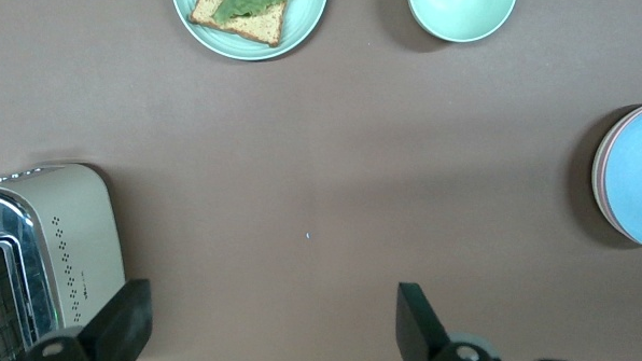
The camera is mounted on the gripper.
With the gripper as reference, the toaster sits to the left.
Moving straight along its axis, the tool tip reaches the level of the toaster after 9.0 in.
